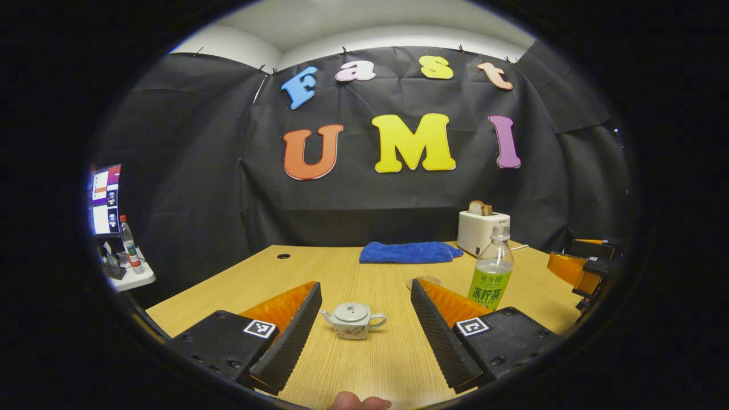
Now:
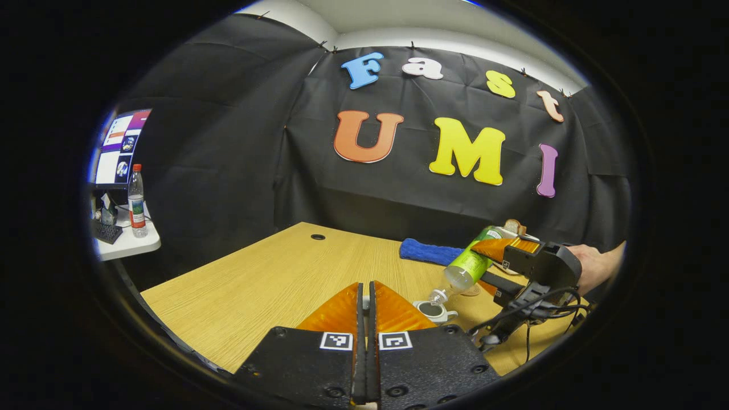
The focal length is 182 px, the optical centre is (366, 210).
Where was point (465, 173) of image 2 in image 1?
[413, 165]
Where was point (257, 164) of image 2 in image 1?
[222, 199]
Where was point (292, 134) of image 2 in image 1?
[246, 164]
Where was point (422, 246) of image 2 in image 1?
[383, 247]
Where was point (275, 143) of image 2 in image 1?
[234, 176]
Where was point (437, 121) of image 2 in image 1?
[375, 120]
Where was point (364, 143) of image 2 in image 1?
[311, 160]
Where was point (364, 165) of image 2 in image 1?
[315, 181]
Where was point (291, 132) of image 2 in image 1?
[246, 163]
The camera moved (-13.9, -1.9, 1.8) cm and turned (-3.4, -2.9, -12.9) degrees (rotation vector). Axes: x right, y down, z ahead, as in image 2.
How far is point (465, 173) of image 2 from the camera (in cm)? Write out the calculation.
Same point in image 1: (413, 165)
Lens distortion: too large to triangulate
Depth ≈ 67.0 cm
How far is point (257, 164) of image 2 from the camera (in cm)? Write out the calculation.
Same point in image 1: (222, 199)
Lens distortion: too large to triangulate
Depth ≈ 69.5 cm
